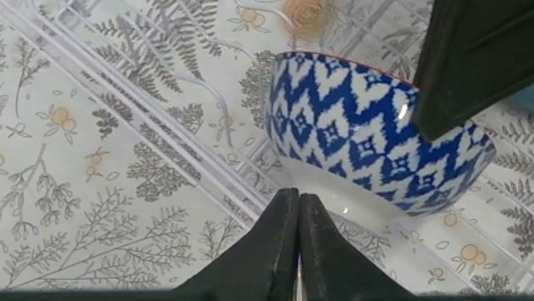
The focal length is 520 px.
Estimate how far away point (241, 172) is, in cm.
35.9
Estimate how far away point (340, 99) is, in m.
0.208
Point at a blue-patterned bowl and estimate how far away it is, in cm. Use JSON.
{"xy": [350, 145], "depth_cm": 21.0}
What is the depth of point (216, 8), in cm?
38.3
